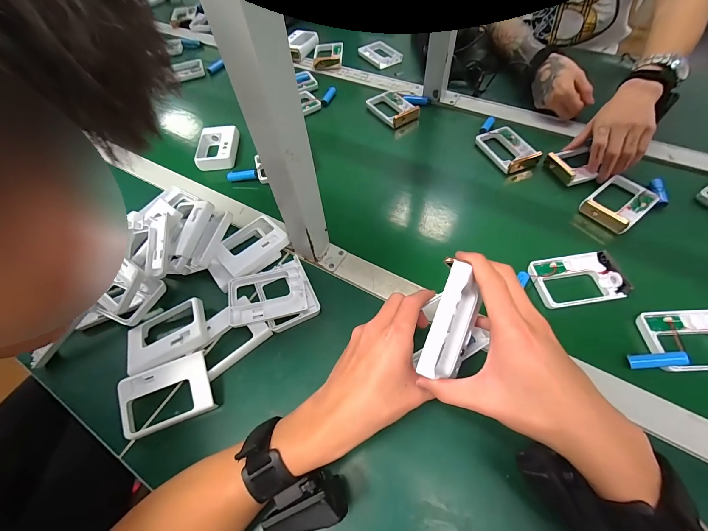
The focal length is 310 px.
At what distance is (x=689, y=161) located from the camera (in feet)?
1.70

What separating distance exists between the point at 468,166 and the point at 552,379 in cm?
57.2

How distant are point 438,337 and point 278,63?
0.793 feet

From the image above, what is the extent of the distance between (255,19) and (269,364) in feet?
1.06

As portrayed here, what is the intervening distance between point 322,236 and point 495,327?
0.27 metres

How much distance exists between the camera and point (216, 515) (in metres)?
0.24

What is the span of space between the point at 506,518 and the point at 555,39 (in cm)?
106.6

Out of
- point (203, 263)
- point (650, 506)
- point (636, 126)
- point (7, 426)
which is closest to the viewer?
point (650, 506)

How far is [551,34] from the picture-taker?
0.83 meters

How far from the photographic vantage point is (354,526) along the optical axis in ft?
0.94

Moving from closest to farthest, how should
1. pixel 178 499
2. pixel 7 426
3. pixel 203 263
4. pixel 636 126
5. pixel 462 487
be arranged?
1. pixel 178 499
2. pixel 462 487
3. pixel 203 263
4. pixel 636 126
5. pixel 7 426

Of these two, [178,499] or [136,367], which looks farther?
[136,367]

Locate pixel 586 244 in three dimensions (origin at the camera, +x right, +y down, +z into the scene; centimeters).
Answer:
(35.4, -3.1, 47.7)

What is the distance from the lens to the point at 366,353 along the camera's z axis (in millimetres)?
262

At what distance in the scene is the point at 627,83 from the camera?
0.50 meters

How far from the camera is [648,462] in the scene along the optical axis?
7.88 inches

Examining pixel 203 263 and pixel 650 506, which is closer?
pixel 650 506

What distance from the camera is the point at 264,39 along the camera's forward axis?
218mm

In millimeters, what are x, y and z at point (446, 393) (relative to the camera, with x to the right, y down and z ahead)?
(71, 98, 240)

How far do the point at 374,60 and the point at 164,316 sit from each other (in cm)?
71.0

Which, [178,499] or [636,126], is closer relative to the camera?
[178,499]

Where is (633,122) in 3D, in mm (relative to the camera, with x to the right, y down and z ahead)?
(414, -212, 465)

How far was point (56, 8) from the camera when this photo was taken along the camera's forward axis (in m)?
0.10
